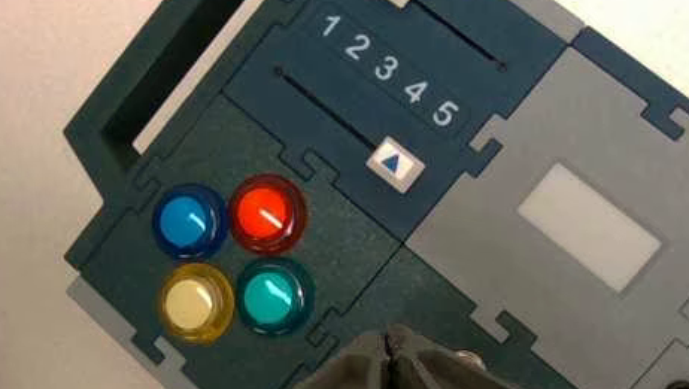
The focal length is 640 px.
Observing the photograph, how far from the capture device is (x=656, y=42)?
1.068ft

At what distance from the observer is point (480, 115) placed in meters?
0.252

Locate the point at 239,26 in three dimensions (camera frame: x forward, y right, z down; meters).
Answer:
(0.366, -0.059, -0.095)

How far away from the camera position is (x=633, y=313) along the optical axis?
9.21 inches

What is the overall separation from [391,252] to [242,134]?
7.9cm

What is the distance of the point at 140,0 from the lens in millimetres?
382

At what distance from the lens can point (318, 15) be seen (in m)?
0.268

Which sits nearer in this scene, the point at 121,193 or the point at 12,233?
the point at 121,193

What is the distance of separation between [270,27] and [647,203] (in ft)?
0.544

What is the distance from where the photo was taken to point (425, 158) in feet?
0.833

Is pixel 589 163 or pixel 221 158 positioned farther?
pixel 221 158

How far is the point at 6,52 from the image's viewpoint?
0.395 metres

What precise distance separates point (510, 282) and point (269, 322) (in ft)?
0.313

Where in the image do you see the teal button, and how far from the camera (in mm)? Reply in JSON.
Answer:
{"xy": [272, 297], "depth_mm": 249}

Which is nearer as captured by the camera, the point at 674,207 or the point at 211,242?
the point at 674,207

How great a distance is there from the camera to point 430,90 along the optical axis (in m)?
0.256

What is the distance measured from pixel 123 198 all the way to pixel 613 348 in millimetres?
208

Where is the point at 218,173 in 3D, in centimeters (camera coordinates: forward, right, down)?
(26.8, -5.3, -0.8)
